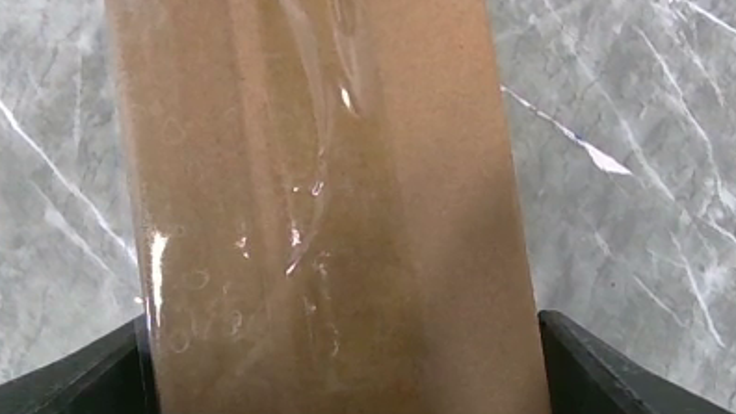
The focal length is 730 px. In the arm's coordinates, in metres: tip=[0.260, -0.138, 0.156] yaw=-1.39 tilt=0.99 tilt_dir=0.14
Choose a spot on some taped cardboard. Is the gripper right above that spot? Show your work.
Taped cardboard: pixel (337, 270)
Going straight down, the gripper lands at: (360, 324)
Error right in the image: about -0.004 m
Error up in the image: about 0.009 m
Image right, in the arm's axes = (cos(yaw), sin(yaw)) = (cos(-1.39), sin(-1.39)) = (0.180, -0.984)
Image up, in the arm's axes = (-sin(yaw), cos(yaw)) = (0.984, 0.180)
Move = error right * image right + error up * image up = -0.004 * (0.180, -0.984) + 0.009 * (0.984, 0.180) = (0.008, 0.006) m
Target = tip + move = (0.260, -0.138) + (0.008, 0.006) = (0.268, -0.132) m
Distance to move = sqrt(0.008^2 + 0.006^2) = 0.010 m
Lined up (within 0.02 m)? 0.010 < 0.02, so yes
